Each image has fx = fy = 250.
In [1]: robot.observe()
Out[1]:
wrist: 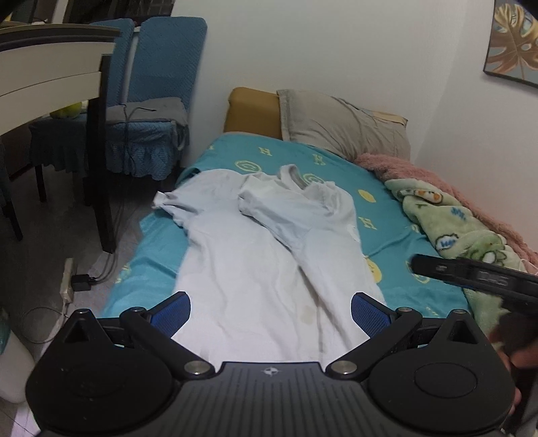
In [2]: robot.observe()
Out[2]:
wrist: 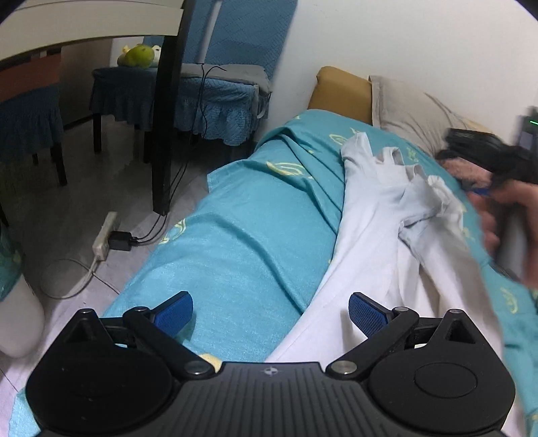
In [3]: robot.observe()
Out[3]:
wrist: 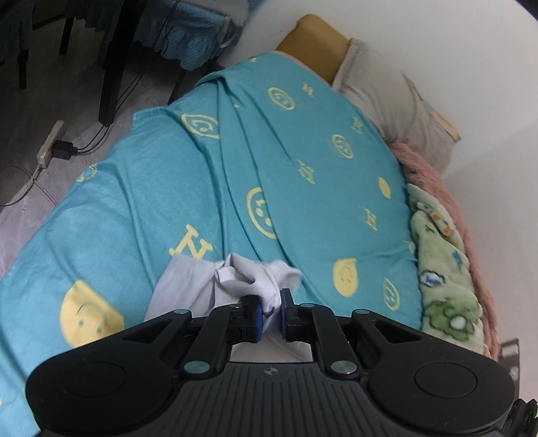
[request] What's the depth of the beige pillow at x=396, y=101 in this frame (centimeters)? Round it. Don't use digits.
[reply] seventy-eight centimetres
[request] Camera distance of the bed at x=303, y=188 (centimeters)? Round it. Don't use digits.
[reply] forty-four centimetres
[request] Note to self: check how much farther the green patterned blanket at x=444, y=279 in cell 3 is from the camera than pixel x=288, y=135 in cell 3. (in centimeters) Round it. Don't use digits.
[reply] ten centimetres
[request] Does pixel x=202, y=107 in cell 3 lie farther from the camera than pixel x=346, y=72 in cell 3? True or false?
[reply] false
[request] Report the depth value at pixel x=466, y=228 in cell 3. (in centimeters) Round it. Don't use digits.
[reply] seventy-four centimetres
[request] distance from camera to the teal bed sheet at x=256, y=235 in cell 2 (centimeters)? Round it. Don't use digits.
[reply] twenty-four centimetres
